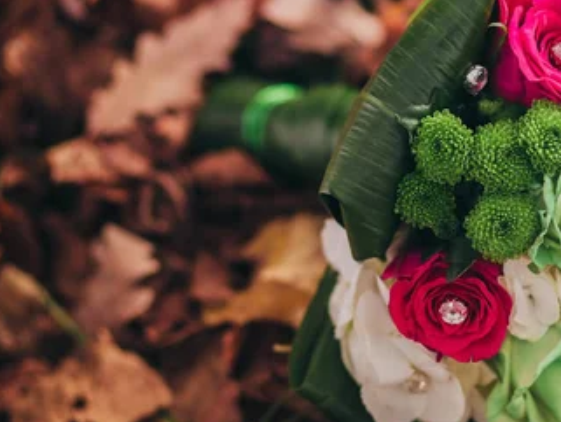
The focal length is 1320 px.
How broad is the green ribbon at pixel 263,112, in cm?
1.2 cm
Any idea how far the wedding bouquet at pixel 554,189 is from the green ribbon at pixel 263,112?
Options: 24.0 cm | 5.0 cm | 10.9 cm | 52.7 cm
24.0 cm
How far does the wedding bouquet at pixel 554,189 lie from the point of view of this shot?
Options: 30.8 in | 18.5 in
18.5 in
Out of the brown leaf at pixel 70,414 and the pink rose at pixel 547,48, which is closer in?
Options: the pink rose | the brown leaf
the pink rose
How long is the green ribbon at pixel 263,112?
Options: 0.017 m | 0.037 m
0.037 m
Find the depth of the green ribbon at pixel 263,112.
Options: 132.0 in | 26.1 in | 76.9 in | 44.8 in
26.1 in
